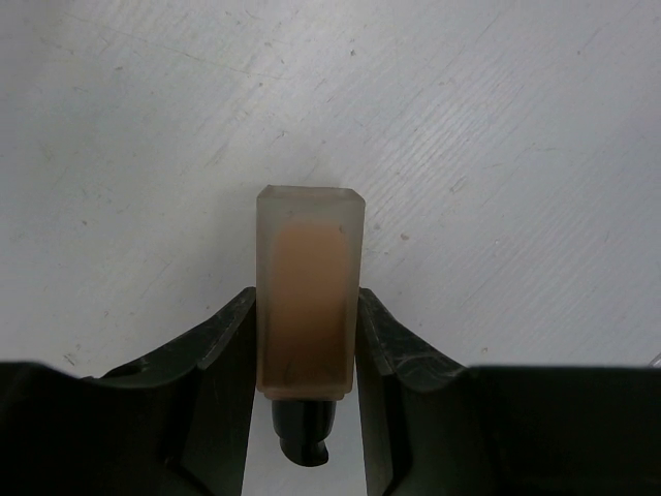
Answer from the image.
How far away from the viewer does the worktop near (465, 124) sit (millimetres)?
155 millimetres.
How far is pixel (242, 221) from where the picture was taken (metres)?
0.156 metres.
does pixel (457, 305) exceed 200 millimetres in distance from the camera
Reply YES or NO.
NO.
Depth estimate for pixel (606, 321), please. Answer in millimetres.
183 millimetres.
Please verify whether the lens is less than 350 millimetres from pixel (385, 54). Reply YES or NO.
YES.
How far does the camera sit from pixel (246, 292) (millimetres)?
139 millimetres.
